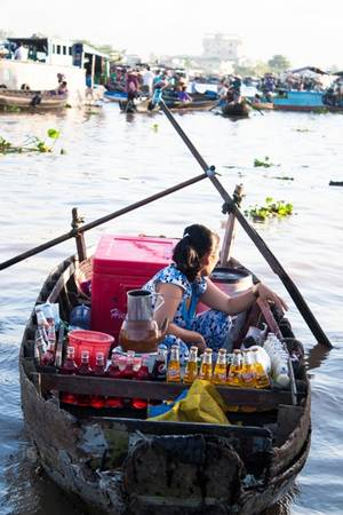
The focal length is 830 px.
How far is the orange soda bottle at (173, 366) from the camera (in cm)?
409.4
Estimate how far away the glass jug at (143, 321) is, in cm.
426.6
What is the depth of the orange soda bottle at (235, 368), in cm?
412.1
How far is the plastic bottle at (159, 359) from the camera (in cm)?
420.3
